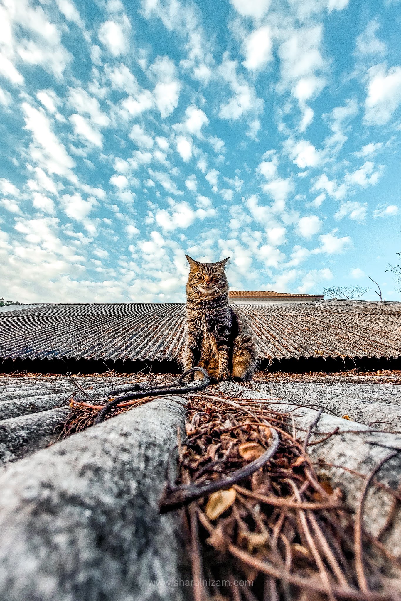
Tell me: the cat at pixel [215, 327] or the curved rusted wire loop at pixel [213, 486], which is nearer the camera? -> The curved rusted wire loop
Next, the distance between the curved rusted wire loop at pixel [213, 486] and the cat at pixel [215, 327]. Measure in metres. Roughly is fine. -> 0.61 metres
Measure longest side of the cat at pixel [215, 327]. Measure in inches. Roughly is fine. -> 14 inches
